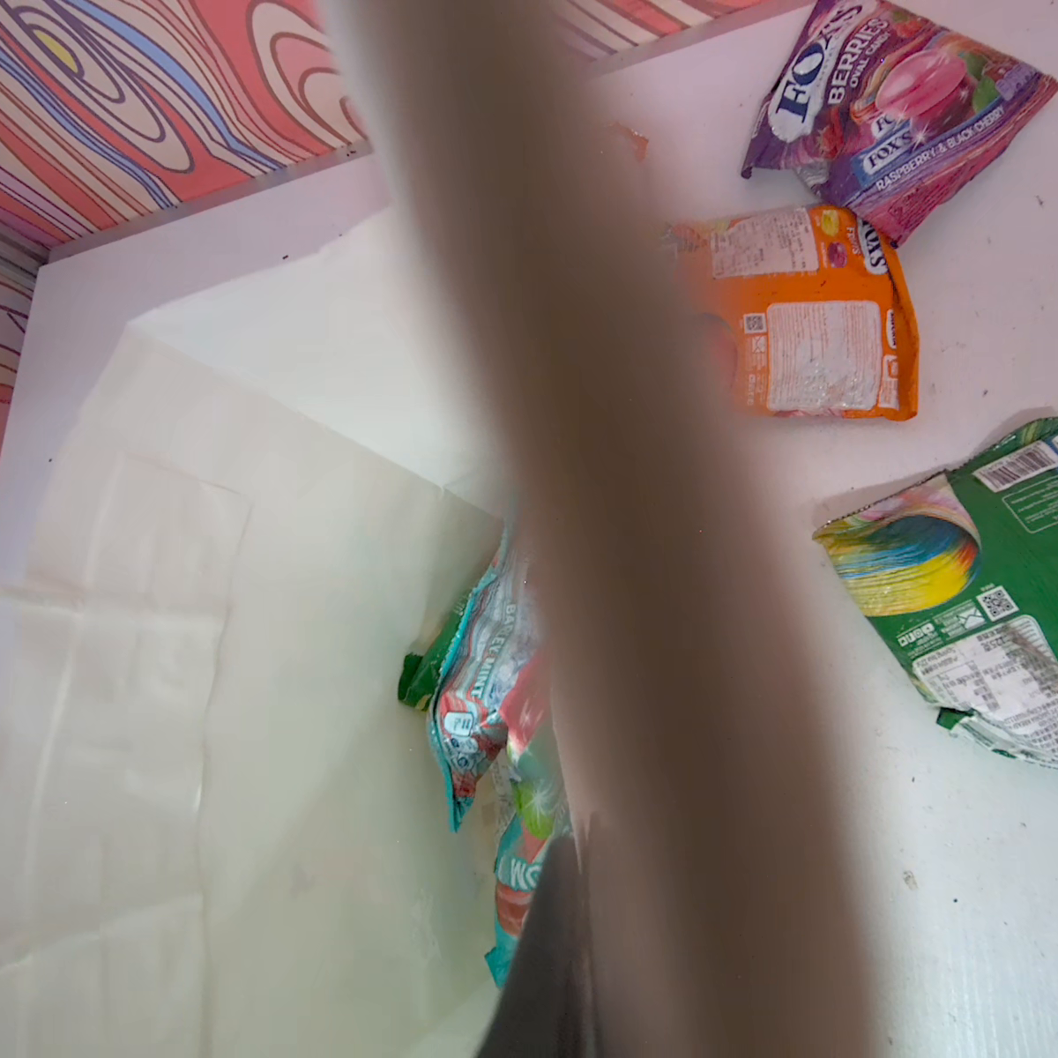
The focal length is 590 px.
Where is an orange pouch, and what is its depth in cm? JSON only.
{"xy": [793, 280], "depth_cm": 33.8}
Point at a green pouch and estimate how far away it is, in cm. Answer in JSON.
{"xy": [1039, 626], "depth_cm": 26.5}
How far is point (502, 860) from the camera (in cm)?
22.8
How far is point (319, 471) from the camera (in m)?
0.21
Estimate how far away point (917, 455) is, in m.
0.33
